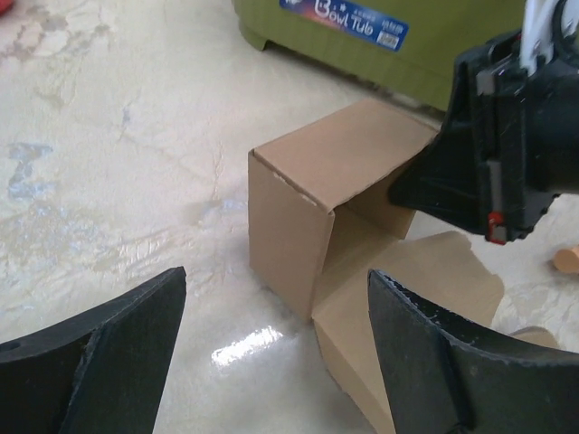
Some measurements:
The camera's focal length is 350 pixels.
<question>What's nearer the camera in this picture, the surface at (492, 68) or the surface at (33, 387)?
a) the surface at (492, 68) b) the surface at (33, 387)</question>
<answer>b</answer>
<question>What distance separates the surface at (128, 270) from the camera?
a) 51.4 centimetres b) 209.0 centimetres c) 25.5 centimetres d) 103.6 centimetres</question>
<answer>c</answer>
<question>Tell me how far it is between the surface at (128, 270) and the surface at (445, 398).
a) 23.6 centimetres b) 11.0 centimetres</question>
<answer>a</answer>
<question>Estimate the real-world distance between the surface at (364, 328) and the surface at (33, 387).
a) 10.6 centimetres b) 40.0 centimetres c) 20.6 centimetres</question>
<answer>c</answer>
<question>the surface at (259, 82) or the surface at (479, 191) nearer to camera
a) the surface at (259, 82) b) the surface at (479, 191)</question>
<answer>b</answer>
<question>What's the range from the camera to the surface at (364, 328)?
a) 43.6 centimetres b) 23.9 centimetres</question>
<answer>b</answer>
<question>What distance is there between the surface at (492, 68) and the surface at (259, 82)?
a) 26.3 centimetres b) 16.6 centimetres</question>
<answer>a</answer>
